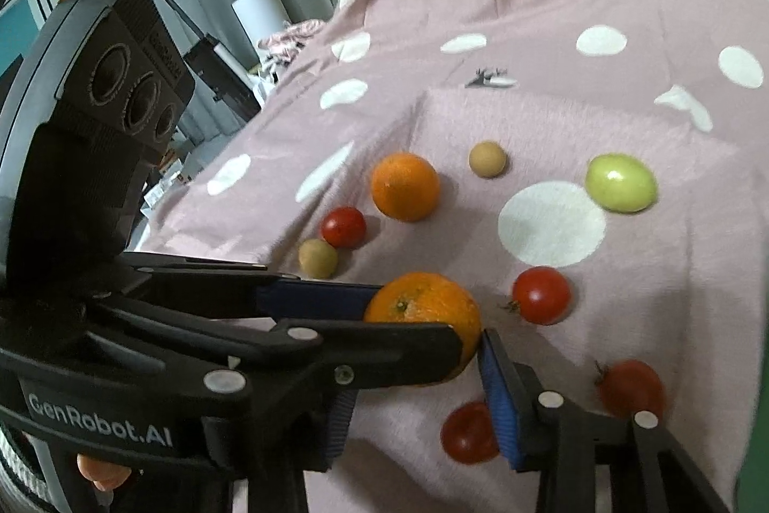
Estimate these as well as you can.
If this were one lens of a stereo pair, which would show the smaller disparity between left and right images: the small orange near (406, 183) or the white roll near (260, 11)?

the white roll

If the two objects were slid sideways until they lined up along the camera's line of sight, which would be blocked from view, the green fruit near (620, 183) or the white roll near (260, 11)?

the white roll

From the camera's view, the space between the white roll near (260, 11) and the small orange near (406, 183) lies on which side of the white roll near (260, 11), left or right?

right

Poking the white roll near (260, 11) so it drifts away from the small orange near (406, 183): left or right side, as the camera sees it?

right

